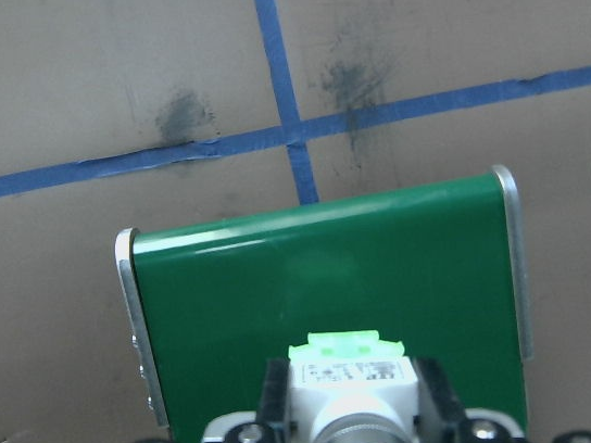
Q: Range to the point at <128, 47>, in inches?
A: 9.9
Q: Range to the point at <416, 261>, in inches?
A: 8.0
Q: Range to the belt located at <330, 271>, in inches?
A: 8.0
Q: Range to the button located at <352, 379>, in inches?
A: 5.5
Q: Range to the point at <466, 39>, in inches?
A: 10.0
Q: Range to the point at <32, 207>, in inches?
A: 10.4
